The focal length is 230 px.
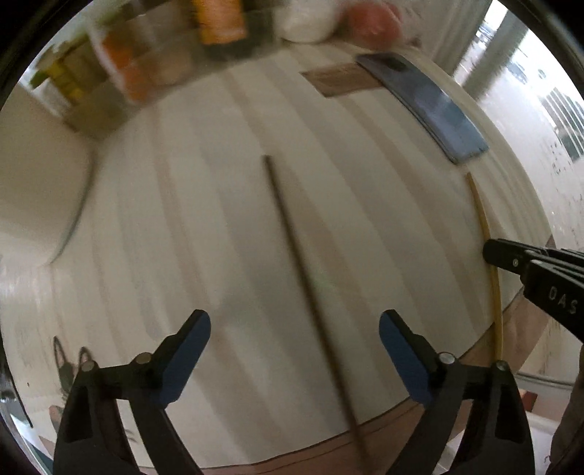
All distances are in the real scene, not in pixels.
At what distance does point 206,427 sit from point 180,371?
0.093 metres

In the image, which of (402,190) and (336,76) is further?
(336,76)

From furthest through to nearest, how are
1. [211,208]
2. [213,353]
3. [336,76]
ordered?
[336,76] > [211,208] > [213,353]

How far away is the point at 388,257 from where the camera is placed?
0.449 feet

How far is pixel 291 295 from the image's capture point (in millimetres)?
134

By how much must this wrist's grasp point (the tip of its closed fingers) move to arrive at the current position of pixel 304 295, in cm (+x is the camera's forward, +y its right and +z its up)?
(0.3, 0.6, 0.6)

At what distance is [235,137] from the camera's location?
0.161m

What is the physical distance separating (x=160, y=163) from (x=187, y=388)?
0.182 metres

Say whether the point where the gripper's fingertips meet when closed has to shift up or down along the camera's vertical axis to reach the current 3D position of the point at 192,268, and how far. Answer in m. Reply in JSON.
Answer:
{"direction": "up", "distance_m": 0.021}

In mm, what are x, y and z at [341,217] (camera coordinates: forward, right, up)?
(143, 30, 19)

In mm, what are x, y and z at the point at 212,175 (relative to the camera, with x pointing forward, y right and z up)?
(154, -62, 54)

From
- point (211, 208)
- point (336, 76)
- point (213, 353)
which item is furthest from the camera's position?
point (336, 76)

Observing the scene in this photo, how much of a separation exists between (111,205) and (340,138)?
21.1 centimetres

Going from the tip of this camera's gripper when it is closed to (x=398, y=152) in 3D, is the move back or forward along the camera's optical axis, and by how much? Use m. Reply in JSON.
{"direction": "forward", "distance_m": 0.023}

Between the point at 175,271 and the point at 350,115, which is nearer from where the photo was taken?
the point at 175,271

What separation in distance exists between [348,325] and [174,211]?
145mm

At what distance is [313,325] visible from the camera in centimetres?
12.9

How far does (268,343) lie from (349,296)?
0.057m

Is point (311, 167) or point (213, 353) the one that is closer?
point (213, 353)

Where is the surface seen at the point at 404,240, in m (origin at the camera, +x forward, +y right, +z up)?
(0.139, 0.074, 0.005)

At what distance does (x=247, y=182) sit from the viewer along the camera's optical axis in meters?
0.151

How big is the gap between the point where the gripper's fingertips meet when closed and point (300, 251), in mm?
34

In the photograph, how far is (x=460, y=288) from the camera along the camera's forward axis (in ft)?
0.426

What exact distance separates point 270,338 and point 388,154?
15.7cm

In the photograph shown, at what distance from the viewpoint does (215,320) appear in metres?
0.131

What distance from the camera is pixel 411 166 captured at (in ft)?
0.496

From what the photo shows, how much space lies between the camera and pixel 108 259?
0.469 feet
